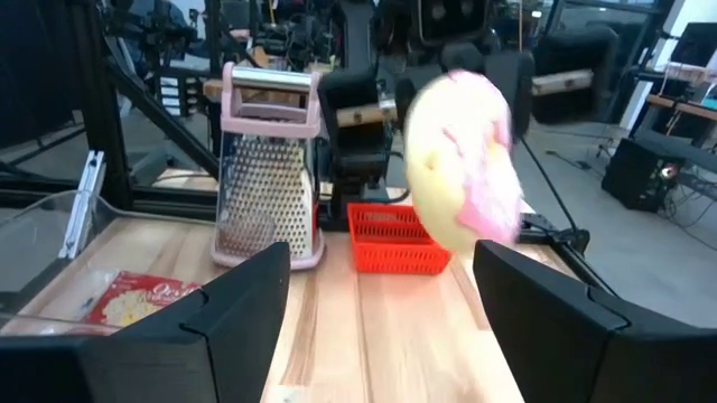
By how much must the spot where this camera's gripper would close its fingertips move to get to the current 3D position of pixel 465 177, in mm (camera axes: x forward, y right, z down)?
(27, 30, -27)

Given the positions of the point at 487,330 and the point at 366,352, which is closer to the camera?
the point at 366,352

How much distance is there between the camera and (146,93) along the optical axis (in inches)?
19.97

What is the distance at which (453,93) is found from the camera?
0.15 m

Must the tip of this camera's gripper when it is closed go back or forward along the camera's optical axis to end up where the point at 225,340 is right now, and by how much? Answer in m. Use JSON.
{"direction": "back", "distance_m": 0.046}

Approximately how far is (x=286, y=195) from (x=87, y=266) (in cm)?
26.7

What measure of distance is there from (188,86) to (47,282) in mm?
1455

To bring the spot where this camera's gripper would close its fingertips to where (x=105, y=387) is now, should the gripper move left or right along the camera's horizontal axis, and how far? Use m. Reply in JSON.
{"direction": "left", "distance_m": 0.036}

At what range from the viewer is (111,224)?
1.778ft

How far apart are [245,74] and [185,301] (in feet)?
1.34

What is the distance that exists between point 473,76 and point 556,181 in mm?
3734

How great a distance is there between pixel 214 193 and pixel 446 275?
42.0 centimetres

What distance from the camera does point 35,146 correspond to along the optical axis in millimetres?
2766

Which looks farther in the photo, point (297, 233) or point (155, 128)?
point (155, 128)

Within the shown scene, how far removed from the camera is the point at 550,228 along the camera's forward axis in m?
0.66

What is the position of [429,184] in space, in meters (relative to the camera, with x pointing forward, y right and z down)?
(0.140, 0.028, -0.006)

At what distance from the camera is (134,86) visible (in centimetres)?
49.8

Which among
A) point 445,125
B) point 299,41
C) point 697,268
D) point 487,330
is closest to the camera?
point 445,125

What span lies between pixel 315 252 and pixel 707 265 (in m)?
2.99

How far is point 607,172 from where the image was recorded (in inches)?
126.77

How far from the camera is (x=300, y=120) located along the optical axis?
0.45 metres

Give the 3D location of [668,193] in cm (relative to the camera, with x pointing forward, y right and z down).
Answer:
(292.5, 252.7, -5.2)

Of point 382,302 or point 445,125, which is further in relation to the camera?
point 382,302

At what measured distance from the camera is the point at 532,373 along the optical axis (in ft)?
0.26

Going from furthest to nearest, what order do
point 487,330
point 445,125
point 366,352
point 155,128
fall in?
point 155,128 → point 487,330 → point 366,352 → point 445,125

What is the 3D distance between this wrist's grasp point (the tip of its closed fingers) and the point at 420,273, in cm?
43.6

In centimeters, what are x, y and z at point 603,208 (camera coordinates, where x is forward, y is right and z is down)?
(296.8, 202.4, 7.6)
